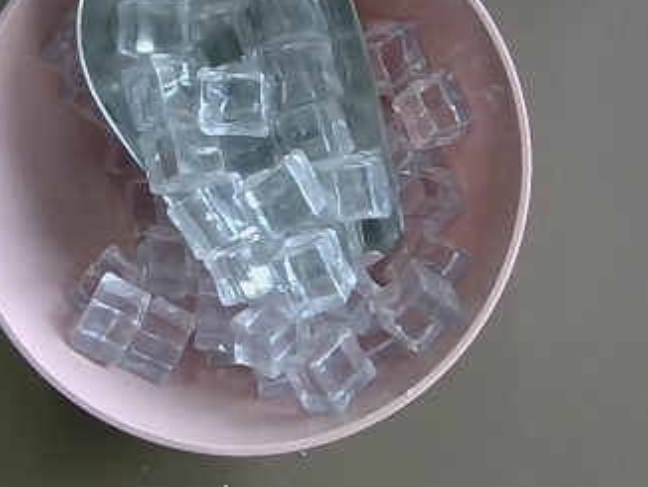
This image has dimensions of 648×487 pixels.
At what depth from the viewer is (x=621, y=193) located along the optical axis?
0.408m

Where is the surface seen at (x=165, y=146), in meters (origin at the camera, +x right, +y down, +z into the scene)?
(-0.056, -0.035, 0.324)

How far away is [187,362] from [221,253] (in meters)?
0.059

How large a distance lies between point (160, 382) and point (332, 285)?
0.084 metres

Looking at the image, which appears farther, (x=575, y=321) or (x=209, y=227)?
(x=575, y=321)

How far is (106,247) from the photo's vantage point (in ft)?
1.274

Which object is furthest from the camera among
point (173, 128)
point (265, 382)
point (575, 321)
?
point (575, 321)

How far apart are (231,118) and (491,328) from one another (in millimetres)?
159

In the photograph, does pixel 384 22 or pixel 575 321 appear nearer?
pixel 384 22

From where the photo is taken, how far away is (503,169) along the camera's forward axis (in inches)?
13.04

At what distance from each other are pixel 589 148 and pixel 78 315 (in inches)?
9.06

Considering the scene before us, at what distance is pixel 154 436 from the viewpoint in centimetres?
31.3

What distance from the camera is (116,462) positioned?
16.12 inches

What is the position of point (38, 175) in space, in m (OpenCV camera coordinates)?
(-0.113, -0.027, 0.360)

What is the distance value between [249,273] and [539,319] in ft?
0.487

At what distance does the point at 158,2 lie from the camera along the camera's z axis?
32.5cm

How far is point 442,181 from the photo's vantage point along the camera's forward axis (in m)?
0.369

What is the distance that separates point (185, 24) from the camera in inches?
12.94

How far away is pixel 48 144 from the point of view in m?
0.363

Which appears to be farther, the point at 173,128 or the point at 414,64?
the point at 414,64

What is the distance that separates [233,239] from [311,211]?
0.097ft

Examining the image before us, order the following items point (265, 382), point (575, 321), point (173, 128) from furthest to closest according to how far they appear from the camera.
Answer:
point (575, 321), point (265, 382), point (173, 128)

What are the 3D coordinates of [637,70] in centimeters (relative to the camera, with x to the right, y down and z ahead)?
(13.9, -7.7, 40.9)
